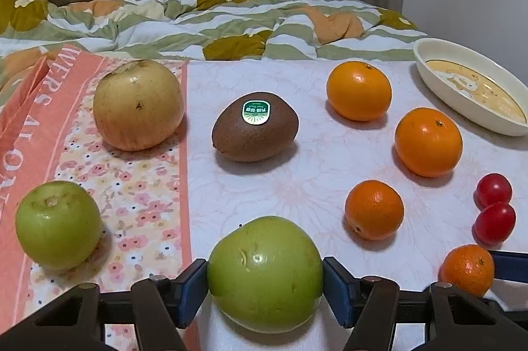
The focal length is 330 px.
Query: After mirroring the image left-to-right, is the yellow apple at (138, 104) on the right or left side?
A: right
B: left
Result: A
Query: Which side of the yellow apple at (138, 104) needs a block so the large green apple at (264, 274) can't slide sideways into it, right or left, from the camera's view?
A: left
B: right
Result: B
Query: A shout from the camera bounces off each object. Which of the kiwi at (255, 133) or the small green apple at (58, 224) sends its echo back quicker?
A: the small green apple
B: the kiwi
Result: A
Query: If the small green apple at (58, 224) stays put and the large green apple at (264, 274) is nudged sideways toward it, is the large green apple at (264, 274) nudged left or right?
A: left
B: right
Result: A
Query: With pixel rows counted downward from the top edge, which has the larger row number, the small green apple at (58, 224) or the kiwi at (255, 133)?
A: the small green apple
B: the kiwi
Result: A
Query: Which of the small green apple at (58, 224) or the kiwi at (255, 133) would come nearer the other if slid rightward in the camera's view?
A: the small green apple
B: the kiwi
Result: A
